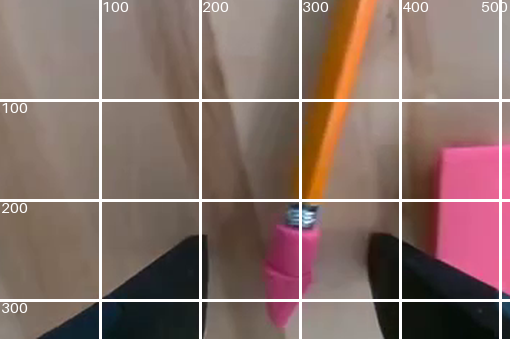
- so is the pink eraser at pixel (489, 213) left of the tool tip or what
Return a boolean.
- False
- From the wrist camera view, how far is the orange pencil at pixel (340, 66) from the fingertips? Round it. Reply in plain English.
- It measures 4 cm.
